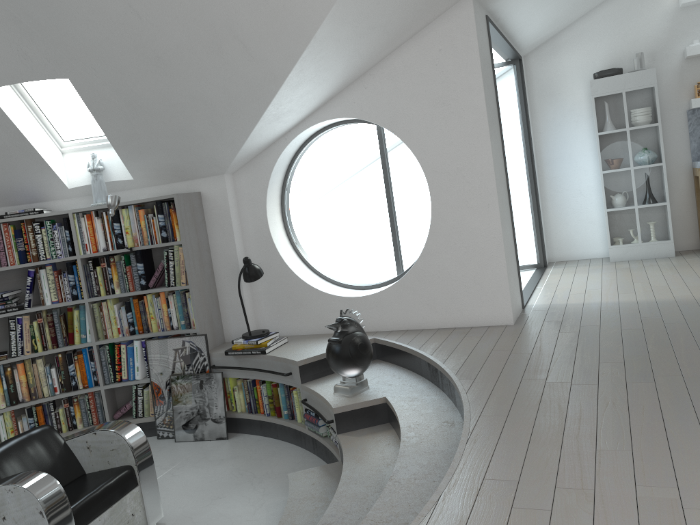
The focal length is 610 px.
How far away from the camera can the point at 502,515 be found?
2.03 m

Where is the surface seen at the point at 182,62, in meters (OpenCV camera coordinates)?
(-1.10, -1.19, 3.98)

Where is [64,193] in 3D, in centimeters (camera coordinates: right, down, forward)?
(-253, -45, 537)

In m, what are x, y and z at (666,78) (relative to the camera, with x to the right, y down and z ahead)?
(3.44, -1.80, 6.59)

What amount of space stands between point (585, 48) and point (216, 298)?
4.92m

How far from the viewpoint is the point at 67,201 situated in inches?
214

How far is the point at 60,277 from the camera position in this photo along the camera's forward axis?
17.0 ft

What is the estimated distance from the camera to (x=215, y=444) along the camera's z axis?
4.90m

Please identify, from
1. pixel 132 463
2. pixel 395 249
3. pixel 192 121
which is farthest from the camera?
pixel 395 249

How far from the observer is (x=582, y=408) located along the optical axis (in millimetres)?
2817

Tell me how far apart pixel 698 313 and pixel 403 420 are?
224cm

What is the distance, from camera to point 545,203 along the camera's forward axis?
724cm

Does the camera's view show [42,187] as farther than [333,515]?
Yes

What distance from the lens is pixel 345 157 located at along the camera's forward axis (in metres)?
36.7

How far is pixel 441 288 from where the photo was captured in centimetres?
473

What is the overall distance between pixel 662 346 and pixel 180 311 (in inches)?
144

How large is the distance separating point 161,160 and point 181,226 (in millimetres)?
588

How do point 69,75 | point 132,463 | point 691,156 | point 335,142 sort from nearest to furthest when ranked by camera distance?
point 132,463, point 69,75, point 691,156, point 335,142

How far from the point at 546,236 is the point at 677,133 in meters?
1.78

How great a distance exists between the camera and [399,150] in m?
42.0

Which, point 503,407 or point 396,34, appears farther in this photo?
point 396,34

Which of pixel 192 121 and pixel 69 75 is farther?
pixel 192 121

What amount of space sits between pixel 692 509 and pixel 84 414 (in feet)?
15.8
